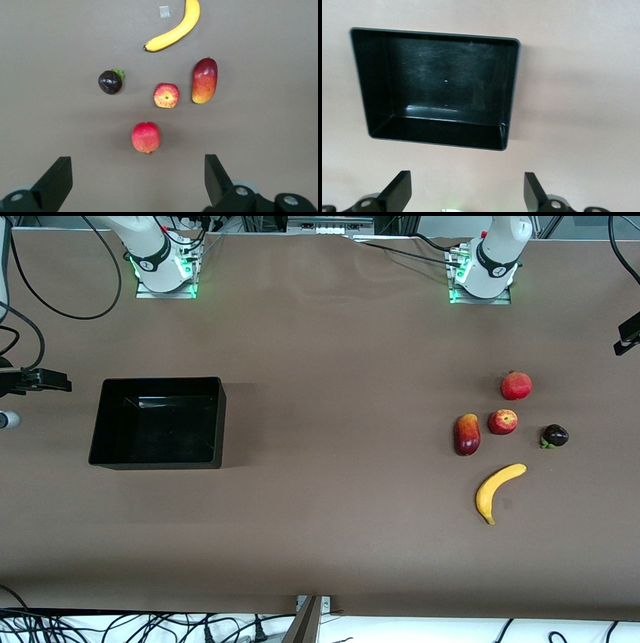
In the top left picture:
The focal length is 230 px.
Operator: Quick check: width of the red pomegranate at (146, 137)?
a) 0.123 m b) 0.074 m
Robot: b) 0.074 m
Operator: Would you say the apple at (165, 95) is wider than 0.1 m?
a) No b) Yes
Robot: a) No
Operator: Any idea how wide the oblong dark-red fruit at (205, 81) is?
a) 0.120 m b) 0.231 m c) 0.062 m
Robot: c) 0.062 m
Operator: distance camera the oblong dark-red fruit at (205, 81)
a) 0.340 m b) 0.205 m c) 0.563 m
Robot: c) 0.563 m
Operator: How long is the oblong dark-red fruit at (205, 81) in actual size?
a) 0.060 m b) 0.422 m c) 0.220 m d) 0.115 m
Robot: d) 0.115 m
